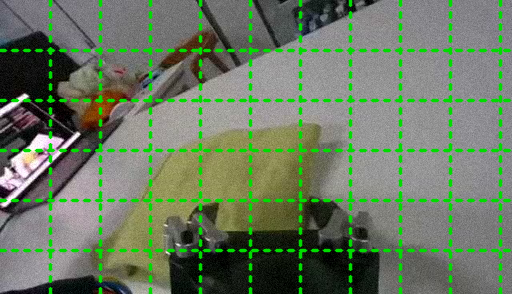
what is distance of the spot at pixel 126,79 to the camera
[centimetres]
102.2 centimeters

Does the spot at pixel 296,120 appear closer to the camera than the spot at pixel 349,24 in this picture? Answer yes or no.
yes

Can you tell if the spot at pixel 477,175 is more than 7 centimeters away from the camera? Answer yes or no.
yes

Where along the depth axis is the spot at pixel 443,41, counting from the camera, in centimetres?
29.7 centimeters

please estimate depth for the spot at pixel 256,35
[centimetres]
191.6 centimeters

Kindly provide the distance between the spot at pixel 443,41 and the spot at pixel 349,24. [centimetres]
20.2 centimeters

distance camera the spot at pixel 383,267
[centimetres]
16.7 centimeters

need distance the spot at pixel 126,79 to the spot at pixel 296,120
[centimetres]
91.6 centimeters

